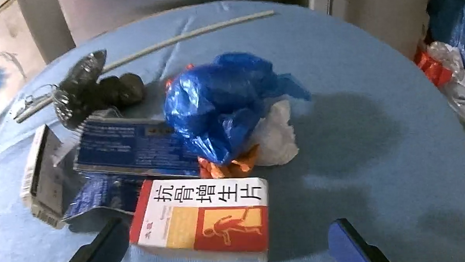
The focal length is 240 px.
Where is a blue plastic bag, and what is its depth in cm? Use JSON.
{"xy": [215, 106], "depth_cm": 14.8}
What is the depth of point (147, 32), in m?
0.469
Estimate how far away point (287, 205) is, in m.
0.183
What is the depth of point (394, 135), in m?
0.211
